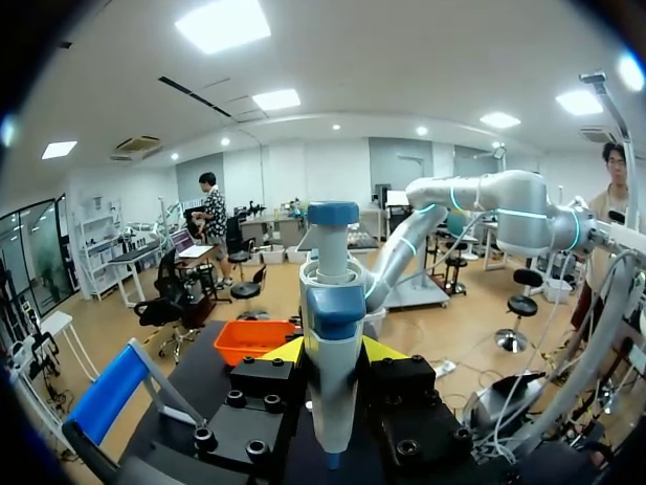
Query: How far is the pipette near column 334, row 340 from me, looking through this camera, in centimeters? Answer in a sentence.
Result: From the lens, the pipette near column 334, row 340 is about 8.3 centimeters away.
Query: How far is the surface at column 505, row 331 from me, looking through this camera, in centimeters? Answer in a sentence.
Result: From the lens, the surface at column 505, row 331 is about 149.8 centimeters away.
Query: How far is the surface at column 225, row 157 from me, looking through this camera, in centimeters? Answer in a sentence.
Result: From the lens, the surface at column 225, row 157 is about 518.2 centimeters away.
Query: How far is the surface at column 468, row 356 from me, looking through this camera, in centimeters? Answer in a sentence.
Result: From the lens, the surface at column 468, row 356 is about 134.4 centimeters away.
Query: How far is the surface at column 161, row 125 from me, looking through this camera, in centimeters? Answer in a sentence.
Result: From the lens, the surface at column 161, row 125 is about 238.7 centimeters away.
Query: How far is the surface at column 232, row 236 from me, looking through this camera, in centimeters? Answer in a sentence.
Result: From the lens, the surface at column 232, row 236 is about 411.3 centimeters away.
